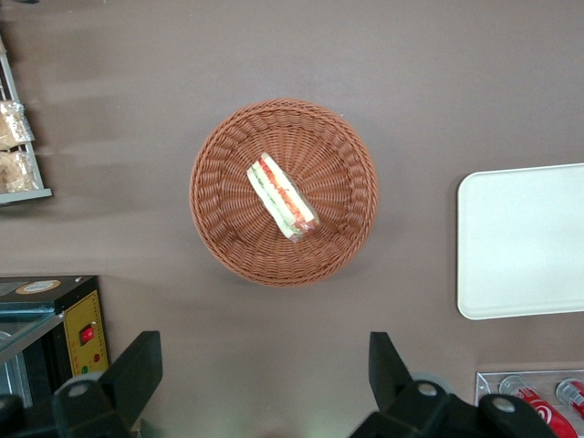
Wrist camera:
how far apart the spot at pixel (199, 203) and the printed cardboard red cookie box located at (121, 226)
I'd need a view that shows the printed cardboard red cookie box, and this one doesn't.
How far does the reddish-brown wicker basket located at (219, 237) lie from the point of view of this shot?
About 58.3 cm
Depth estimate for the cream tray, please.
About 61.3 cm
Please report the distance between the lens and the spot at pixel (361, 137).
About 58.4 cm
